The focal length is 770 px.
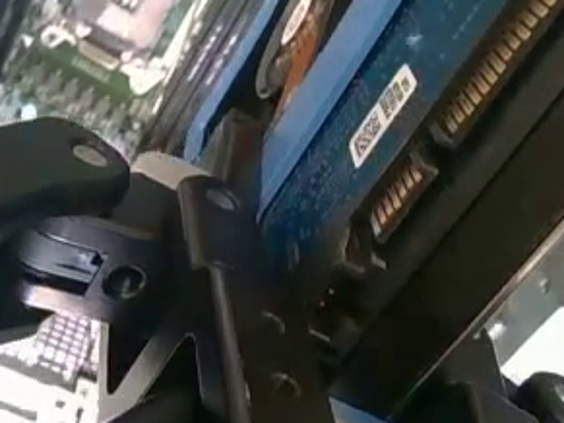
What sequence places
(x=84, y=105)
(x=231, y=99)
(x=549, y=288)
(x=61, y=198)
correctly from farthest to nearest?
(x=84, y=105) > (x=549, y=288) > (x=231, y=99) > (x=61, y=198)

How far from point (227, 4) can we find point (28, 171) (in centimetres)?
35.6

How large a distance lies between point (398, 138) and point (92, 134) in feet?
0.144

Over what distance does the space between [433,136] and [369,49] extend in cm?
2.6

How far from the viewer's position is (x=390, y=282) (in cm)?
10.6

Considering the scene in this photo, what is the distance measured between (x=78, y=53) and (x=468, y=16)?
1.262 feet

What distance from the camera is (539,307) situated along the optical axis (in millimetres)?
377

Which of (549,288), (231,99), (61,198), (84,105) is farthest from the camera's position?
(84,105)

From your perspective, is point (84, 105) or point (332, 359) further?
point (84, 105)

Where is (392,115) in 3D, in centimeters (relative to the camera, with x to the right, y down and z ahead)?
(1.5, -1.3, 10.8)

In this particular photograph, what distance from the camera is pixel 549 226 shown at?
9.8 centimetres

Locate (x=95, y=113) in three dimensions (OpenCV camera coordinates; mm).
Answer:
(-113, -60, 469)

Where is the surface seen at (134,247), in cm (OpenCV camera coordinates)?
(-2.0, 0.5, 10.7)

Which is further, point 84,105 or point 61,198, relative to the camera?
point 84,105

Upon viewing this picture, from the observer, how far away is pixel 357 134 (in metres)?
0.115

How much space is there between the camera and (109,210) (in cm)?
10.7

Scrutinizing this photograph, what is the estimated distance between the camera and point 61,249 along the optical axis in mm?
103

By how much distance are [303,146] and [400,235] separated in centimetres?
3.1

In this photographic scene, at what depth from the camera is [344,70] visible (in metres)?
0.123

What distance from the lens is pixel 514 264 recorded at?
0.100m

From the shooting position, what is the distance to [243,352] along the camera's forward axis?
0.085 m

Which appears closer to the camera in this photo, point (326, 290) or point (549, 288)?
point (326, 290)
